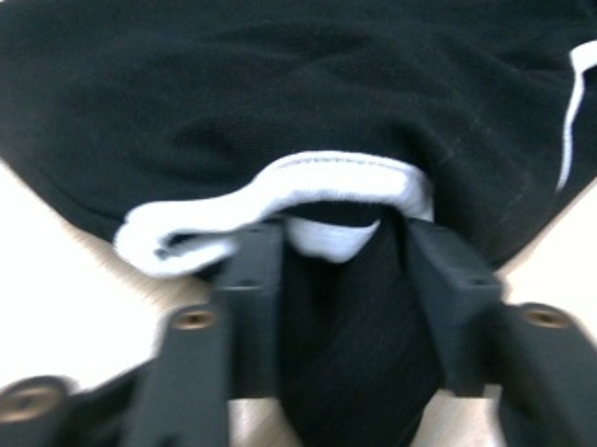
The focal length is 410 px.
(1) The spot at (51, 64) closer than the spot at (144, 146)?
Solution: no
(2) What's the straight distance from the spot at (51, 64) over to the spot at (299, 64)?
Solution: 10.5 cm
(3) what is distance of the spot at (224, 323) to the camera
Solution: 6.7 cm
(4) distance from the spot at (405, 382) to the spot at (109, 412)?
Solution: 6.0 cm
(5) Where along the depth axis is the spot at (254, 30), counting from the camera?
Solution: 17.3 cm
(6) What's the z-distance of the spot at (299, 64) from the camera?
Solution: 15.6 cm
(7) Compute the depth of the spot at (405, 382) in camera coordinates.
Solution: 8.9 cm
